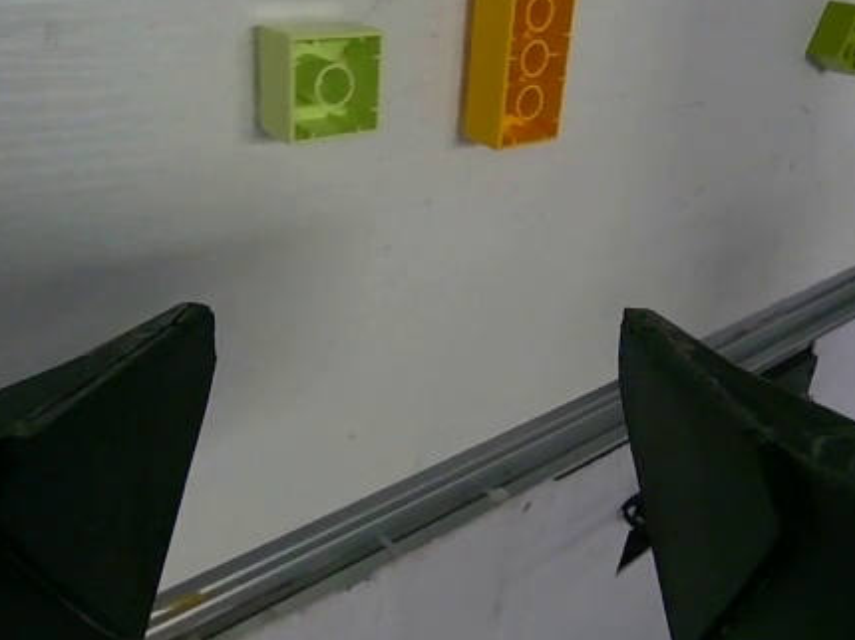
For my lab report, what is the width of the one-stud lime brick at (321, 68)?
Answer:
35 mm
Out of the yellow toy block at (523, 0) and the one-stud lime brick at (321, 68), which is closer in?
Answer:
The one-stud lime brick
